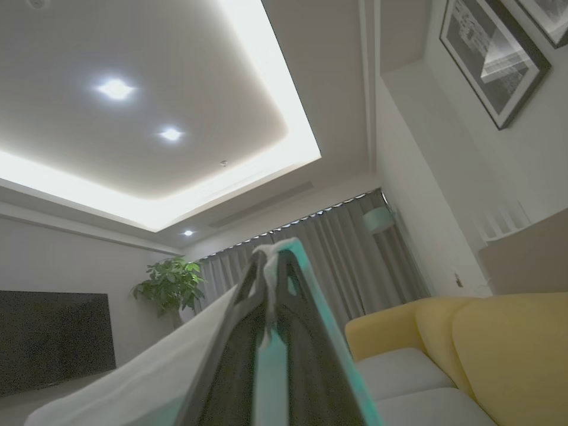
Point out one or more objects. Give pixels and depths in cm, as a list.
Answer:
- yellow sofa (542, 349): 56.0 cm

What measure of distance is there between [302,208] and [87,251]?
2.525 meters

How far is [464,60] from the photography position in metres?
1.459

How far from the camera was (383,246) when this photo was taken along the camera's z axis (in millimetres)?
3573

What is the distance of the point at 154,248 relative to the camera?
3698 mm

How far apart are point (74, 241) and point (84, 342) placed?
3.211 feet

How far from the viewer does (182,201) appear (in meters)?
3.446

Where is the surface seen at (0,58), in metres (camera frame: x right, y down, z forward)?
(-1.535, -0.845, 1.505)

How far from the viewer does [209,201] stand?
344.0cm

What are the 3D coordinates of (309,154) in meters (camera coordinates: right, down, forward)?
(0.267, -0.620, 3.198)

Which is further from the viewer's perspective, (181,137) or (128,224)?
(128,224)

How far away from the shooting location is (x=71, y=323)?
2.250m

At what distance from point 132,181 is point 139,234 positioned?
954mm

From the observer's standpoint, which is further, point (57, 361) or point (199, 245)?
point (199, 245)

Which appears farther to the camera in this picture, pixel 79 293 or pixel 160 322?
pixel 160 322

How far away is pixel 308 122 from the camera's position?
2662mm

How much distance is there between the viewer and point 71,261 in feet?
8.434

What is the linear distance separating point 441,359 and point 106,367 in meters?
2.583
